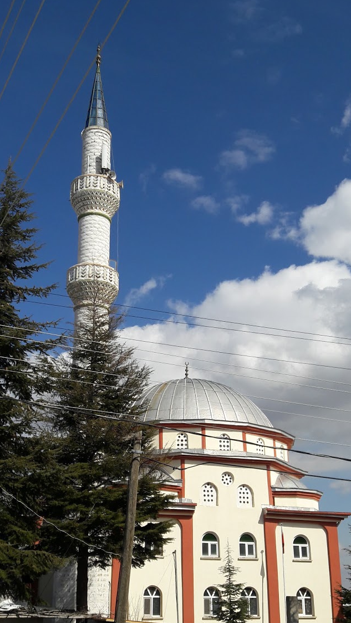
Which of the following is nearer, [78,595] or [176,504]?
[78,595]

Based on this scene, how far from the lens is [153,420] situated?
2765 centimetres

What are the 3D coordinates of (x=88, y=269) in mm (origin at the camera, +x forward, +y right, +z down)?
(32854, -4172, -2000)

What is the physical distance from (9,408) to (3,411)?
0.19 m

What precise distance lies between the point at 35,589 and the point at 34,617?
4426mm

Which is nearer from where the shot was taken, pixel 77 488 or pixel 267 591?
pixel 77 488

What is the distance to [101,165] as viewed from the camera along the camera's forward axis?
36.4m

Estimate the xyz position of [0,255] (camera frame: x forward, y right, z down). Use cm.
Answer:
(2149, -549, -174)

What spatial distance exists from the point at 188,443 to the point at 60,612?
40.6 ft

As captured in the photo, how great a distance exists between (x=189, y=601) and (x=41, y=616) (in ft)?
26.7

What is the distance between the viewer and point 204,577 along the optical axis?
88.2 feet

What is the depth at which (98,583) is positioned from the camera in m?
24.7

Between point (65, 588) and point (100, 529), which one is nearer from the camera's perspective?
point (100, 529)

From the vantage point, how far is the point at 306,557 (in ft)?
94.4

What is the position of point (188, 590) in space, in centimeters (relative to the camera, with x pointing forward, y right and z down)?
(2615, 50, 1093)

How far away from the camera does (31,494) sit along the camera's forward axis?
1975 centimetres

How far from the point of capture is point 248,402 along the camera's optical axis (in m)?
36.1

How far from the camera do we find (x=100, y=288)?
107ft

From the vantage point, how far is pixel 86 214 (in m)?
34.7

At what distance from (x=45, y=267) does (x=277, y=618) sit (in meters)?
16.9

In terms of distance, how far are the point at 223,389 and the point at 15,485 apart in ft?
61.2
